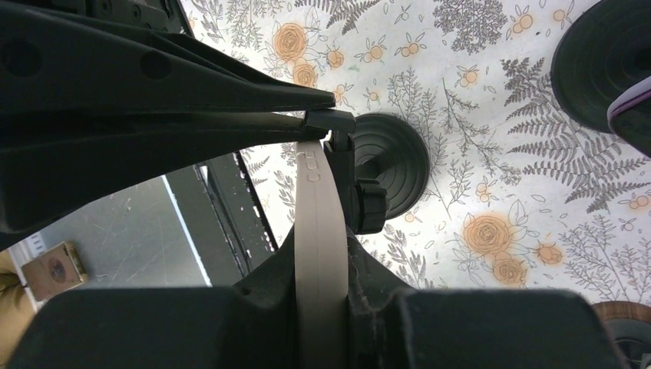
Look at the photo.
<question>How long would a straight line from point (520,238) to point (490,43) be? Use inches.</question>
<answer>About 7.2 in.</answer>
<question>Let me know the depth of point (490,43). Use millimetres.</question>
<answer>About 295 mm.</answer>
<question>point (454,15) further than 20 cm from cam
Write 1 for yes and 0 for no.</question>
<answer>1</answer>
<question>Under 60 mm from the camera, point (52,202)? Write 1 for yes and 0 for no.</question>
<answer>0</answer>
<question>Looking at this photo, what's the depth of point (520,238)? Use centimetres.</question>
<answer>About 31.7 cm.</answer>
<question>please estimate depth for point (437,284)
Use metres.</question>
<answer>About 0.354 m.</answer>
